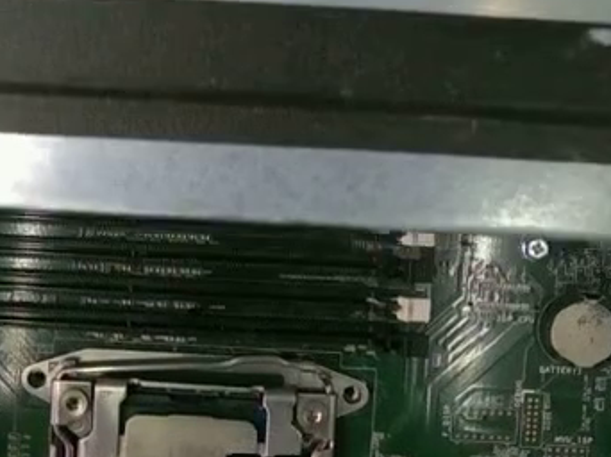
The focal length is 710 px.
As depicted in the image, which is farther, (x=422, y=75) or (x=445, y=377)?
(x=445, y=377)

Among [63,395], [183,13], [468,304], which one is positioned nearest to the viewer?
[183,13]

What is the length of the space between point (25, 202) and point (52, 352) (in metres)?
0.159

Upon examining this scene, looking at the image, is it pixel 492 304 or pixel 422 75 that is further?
pixel 492 304

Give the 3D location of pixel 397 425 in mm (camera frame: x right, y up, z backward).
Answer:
(27, -59, -218)

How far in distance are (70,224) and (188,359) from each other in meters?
0.053

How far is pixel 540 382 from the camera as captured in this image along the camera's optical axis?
22.2cm

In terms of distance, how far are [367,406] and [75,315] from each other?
0.091 m

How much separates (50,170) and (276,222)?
0.78 inches

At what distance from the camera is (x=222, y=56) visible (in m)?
0.059

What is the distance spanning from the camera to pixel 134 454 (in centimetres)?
20.0

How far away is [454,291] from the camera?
0.218m

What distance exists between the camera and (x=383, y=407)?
0.217m

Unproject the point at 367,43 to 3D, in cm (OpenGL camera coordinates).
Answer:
(0.5, 1.6, -6.1)

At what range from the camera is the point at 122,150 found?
59mm

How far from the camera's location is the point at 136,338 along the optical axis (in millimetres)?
206

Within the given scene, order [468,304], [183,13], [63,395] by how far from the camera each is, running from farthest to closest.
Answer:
1. [468,304]
2. [63,395]
3. [183,13]

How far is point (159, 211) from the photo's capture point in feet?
0.197

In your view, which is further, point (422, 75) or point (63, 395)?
point (63, 395)

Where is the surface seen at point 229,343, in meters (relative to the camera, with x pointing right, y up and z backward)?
(-0.023, -0.034, -0.209)

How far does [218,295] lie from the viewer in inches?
8.16
